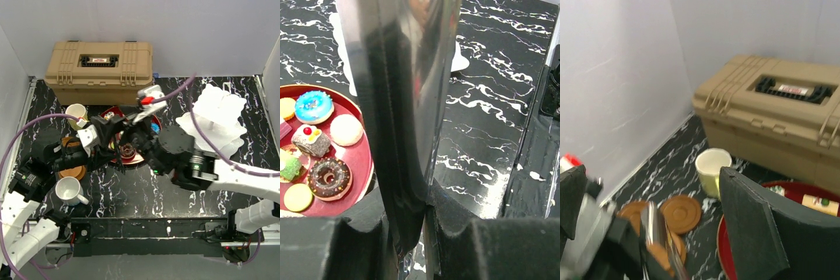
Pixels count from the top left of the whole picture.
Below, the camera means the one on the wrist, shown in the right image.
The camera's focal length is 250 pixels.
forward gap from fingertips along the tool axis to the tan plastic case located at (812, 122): 0.243 metres
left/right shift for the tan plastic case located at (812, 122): right by 0.289 metres
